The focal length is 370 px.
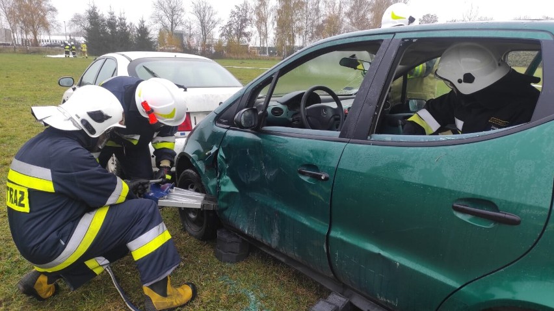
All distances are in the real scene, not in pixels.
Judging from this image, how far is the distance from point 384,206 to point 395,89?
5.79ft

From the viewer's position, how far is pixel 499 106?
173 centimetres

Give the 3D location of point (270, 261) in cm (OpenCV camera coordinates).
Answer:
(-5, 83, 285)

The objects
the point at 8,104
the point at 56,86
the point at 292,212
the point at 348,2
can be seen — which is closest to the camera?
the point at 292,212

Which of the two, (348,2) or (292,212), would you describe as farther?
(348,2)

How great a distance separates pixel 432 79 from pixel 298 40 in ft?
126

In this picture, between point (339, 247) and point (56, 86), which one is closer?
point (339, 247)

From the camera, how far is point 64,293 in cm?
253

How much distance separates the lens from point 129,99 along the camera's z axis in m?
2.89

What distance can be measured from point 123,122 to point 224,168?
73cm

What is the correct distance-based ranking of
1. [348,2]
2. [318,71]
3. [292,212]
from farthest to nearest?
[348,2] > [318,71] > [292,212]

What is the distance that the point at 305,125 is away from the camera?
239 cm

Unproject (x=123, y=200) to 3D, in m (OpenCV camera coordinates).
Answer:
(-0.94, 0.28, 2.25)

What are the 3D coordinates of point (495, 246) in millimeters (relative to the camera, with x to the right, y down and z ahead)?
(757, 316, 1273)

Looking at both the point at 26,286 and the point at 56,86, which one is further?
the point at 56,86

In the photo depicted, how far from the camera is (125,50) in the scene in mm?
39281

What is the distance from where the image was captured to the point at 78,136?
2152 millimetres

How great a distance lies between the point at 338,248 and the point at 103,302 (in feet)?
5.47

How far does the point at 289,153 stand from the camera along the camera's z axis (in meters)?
2.03

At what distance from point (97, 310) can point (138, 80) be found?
5.68 ft

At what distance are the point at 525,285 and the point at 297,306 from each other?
4.76 ft

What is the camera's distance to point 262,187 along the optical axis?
7.48 feet

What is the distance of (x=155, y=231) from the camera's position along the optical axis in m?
2.27
